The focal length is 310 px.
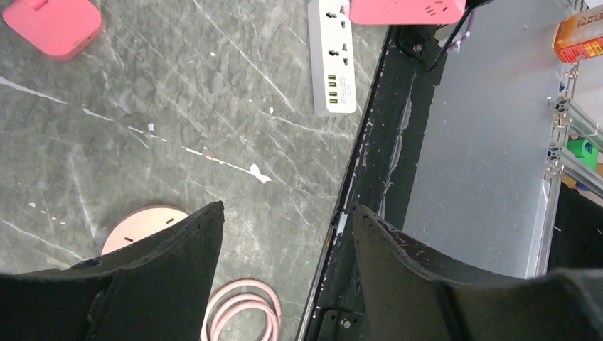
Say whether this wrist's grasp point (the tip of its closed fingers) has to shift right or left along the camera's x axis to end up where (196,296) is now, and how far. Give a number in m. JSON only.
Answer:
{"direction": "left", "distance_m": 0.032}

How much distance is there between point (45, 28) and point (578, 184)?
1121 mm

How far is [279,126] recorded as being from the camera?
1.310ft

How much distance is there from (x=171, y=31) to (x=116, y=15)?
0.176ft

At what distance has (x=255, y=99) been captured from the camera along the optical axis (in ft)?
1.262

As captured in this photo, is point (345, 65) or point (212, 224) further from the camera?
point (345, 65)

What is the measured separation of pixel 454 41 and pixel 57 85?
1.926 feet

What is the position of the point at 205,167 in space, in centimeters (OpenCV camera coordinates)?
(-11.1, -0.6, 35.7)

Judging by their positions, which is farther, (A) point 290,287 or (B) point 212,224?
(A) point 290,287

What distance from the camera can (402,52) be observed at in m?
0.493

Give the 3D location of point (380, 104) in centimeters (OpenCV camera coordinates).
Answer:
(12.3, -10.4, 47.3)

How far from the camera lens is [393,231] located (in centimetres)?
10.5

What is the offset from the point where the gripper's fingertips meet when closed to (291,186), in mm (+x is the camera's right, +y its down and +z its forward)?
(-6, 1, 257)

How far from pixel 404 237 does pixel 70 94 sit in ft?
1.125

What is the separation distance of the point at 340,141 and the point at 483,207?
34.4cm

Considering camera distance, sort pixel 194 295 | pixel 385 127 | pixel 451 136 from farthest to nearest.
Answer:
pixel 451 136 > pixel 385 127 > pixel 194 295

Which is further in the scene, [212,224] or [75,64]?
[75,64]

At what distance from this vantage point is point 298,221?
41.1 centimetres

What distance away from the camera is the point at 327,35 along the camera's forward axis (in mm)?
397

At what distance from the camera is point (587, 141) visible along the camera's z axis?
2.494 ft

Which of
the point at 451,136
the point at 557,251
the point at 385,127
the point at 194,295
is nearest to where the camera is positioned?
the point at 194,295

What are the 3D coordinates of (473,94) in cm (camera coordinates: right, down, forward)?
(32.5, -14.7, 57.3)

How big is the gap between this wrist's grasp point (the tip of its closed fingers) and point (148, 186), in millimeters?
240

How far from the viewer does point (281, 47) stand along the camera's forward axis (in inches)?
15.79

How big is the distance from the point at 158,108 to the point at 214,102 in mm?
62

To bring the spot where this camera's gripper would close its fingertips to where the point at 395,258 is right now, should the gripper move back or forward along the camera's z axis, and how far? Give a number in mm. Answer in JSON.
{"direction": "back", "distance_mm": 66}

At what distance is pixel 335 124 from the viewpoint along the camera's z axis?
0.439 metres
